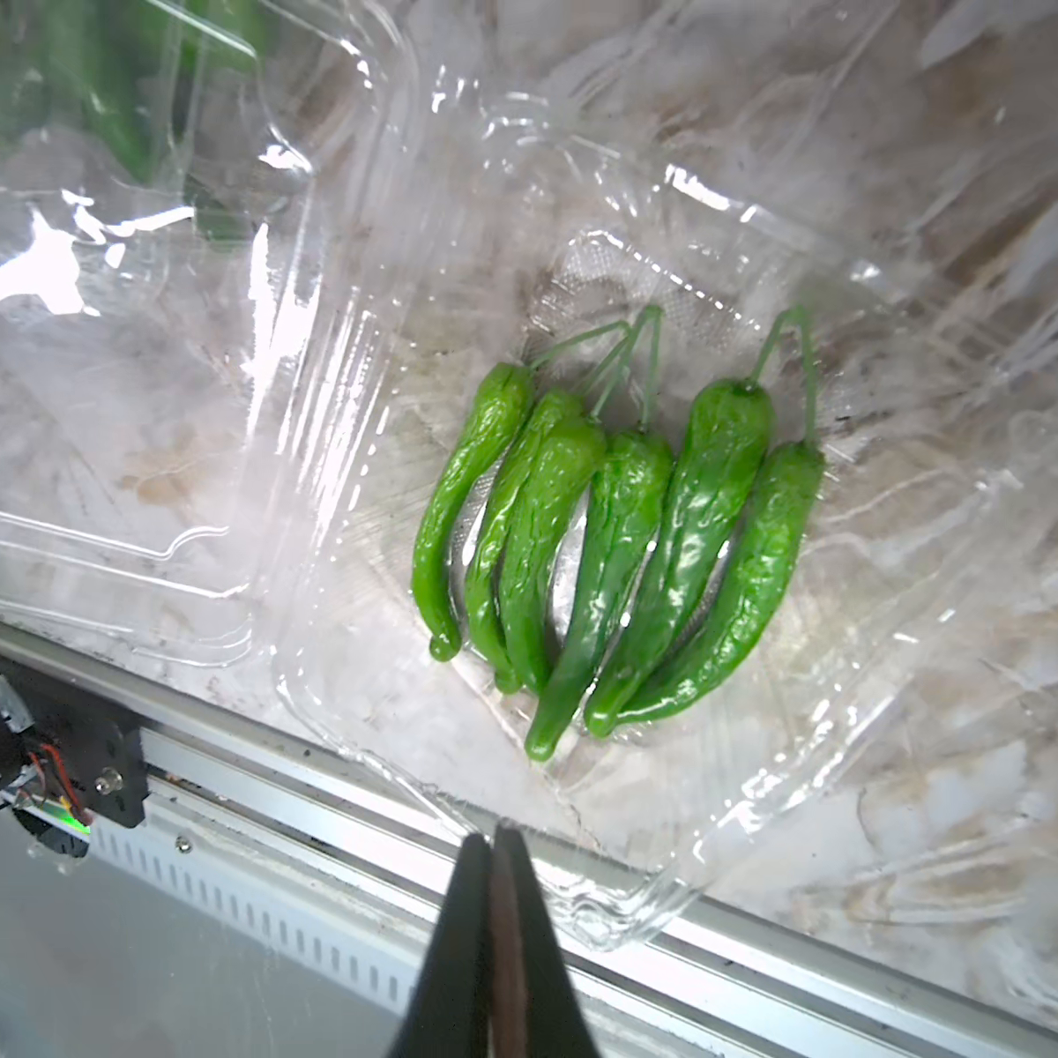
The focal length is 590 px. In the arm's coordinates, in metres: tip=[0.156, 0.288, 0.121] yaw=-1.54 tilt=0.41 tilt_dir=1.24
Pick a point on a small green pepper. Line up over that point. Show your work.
Small green pepper: pixel (508, 387)
Spot straight below the gripper: (615, 613)
Error right in the picture ≈ -0.037 m
Error up in the picture ≈ 0.059 m
Picture right, in the arm's axes = (cos(yaw), sin(yaw)) = (cos(-1.54), sin(-1.54)) = (0.031, -1.000)
Picture up, in the arm's axes = (-sin(yaw), cos(yaw)) = (1.000, 0.031)
Move = error right * picture right + error up * picture up = -0.037 * (0.031, -1.000) + 0.059 * (1.000, 0.031) = (0.058, 0.039) m
Target = tip + move = (0.156, 0.288) + (0.058, 0.039) = (0.214, 0.327) m
Distance to move = sqrt(0.058^2 + 0.039^2) = 0.070 m
Lined up already (within 0.02 m)? 0.070 >= 0.02, so no
